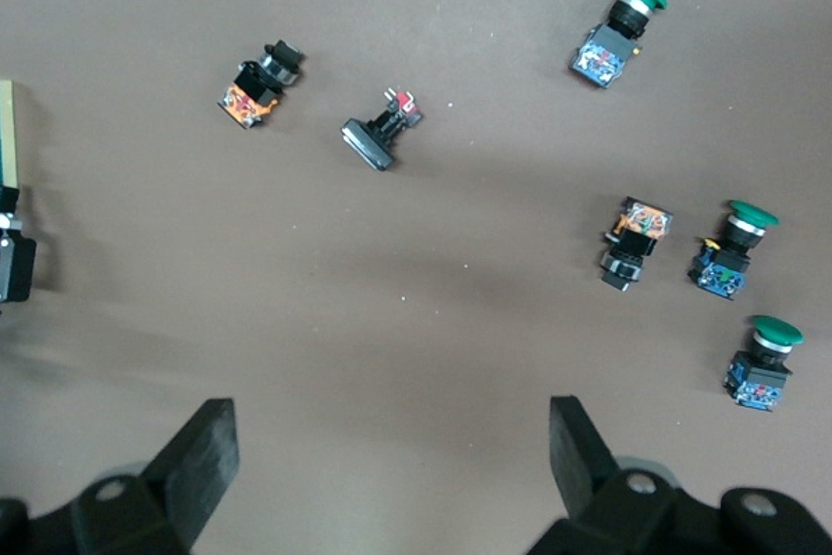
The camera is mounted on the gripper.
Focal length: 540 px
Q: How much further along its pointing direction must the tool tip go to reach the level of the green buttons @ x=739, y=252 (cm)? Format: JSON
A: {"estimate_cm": 28.8}
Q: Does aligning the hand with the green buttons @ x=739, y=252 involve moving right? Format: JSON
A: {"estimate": true}
